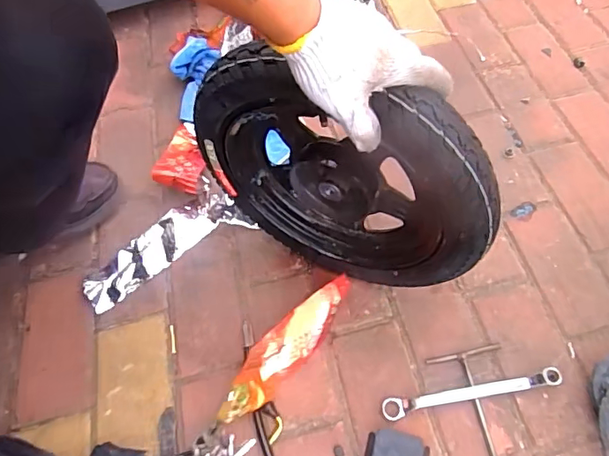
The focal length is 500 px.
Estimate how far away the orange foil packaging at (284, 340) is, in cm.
62.5
